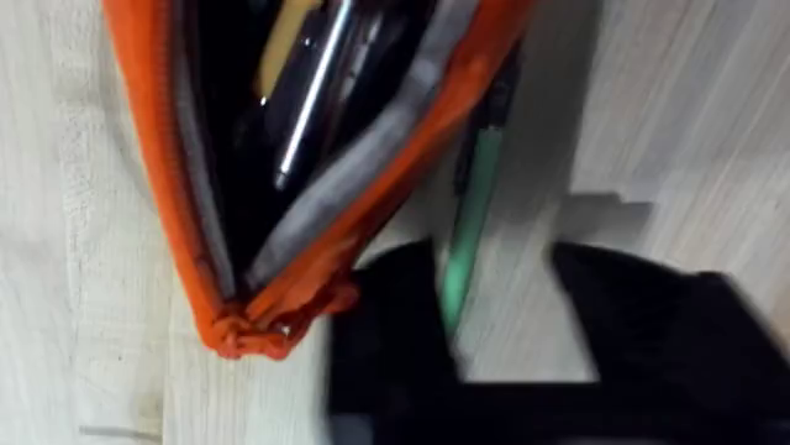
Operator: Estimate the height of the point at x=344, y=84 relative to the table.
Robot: 3.8 cm
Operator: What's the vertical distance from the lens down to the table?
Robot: 18.4 cm
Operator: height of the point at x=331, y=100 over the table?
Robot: 4.4 cm
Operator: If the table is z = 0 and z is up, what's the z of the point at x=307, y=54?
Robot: 4.7 cm
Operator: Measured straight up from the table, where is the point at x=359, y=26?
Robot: 3.6 cm
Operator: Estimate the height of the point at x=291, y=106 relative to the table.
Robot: 5.6 cm
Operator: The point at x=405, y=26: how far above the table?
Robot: 3.2 cm
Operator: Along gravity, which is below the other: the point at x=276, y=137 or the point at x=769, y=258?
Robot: The point at x=769, y=258
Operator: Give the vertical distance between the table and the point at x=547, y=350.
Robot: 0.0 cm
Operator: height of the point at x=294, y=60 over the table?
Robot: 4.8 cm
